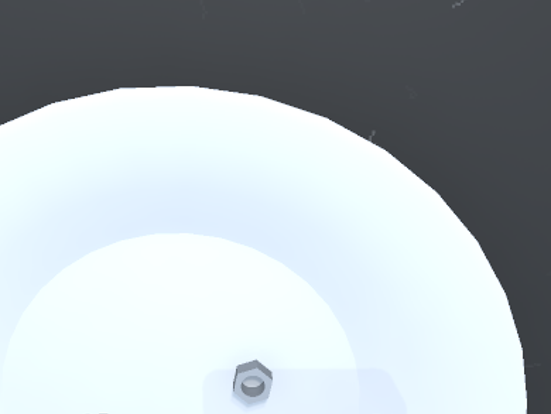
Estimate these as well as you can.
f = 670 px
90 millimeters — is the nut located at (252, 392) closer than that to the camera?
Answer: no
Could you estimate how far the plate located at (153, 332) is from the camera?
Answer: Looks like 177 millimeters.
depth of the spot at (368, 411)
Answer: That's 186 millimeters.
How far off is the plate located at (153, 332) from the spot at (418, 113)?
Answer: ~89 millimeters
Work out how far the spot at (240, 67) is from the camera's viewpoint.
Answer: Somewhere near 165 millimeters.
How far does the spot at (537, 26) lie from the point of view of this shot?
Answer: It's roughly 168 millimeters from the lens.
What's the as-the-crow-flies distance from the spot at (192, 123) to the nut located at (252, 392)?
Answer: Somewhere around 76 millimeters.
